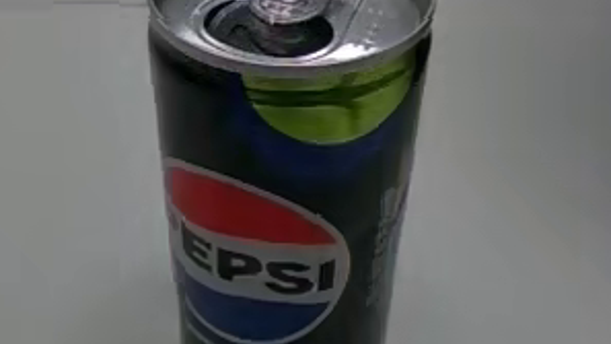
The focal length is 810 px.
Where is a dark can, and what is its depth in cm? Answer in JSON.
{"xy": [293, 176], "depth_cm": 13.9}
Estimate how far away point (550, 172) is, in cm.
26.9
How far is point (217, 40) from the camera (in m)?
0.133
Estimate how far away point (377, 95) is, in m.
0.134
